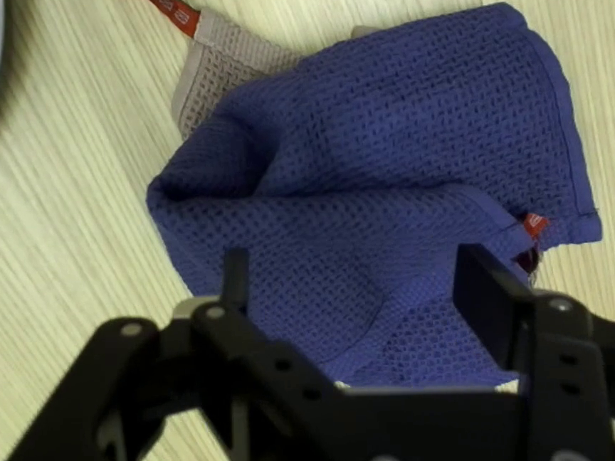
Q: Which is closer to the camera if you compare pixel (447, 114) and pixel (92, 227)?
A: Pixel (447, 114) is the nearer one.
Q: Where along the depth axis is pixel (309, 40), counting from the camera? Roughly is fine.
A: Pixel (309, 40) sits about 257 millimetres away.
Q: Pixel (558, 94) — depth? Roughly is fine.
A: Somewhere near 233 millimetres.
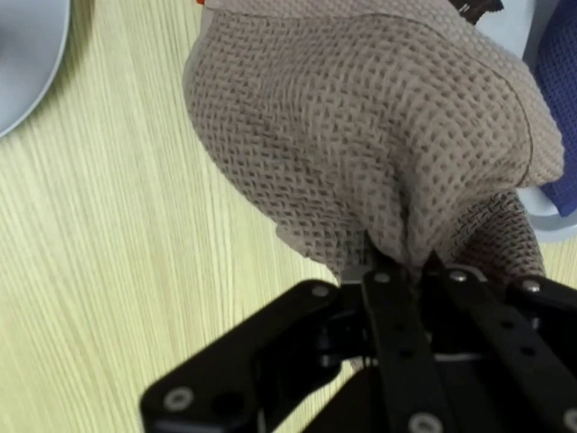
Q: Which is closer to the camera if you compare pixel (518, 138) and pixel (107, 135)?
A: Pixel (518, 138) is the nearer one.
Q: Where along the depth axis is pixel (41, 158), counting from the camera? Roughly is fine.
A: Pixel (41, 158) sits about 351 millimetres away.
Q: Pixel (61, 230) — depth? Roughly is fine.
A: Somewhere near 376 millimetres.
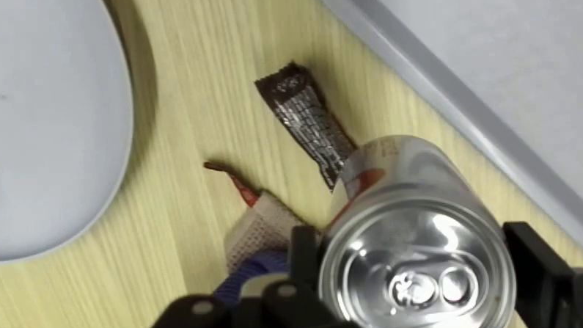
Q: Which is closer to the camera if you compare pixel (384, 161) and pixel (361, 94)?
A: Pixel (384, 161) is the nearer one.
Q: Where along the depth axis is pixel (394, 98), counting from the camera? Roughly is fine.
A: Pixel (394, 98) sits about 324 millimetres away.
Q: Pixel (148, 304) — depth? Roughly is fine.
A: Somewhere near 408 millimetres.
